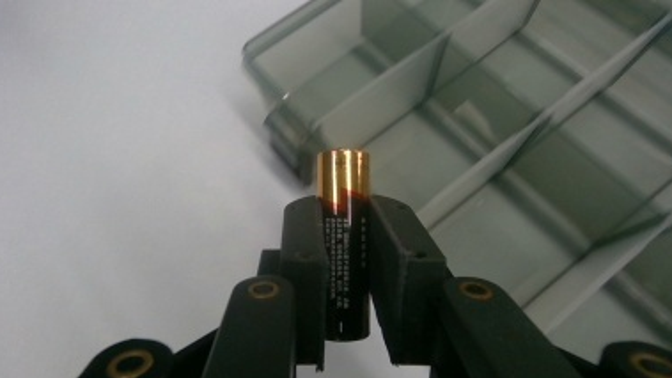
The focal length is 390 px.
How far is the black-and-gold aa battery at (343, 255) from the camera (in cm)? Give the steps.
Physical size ≈ 4.7 cm
Edge pixels: (343, 149), (343, 339)
Apparent size = 339 − 149 = 190 px
Depth = focal length × physical size / apparent size = 390 × 4.7 / 190 = 9.6 cm
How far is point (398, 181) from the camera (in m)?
0.17
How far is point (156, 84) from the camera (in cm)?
20.8
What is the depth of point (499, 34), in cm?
17.9
